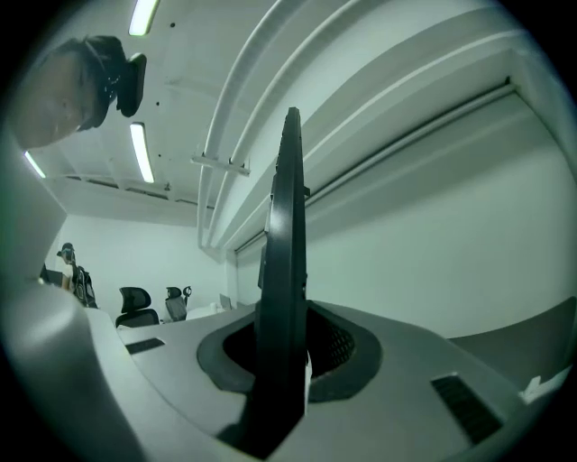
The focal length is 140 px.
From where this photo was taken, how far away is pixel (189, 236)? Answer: Close to 8.9 ft.
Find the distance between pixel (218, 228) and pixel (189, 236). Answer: Best guess: 4.4 ft.
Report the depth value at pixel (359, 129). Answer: Depth: 1.5 ft.
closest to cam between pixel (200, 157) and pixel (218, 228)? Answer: Pixel (200, 157) is nearer the lens.
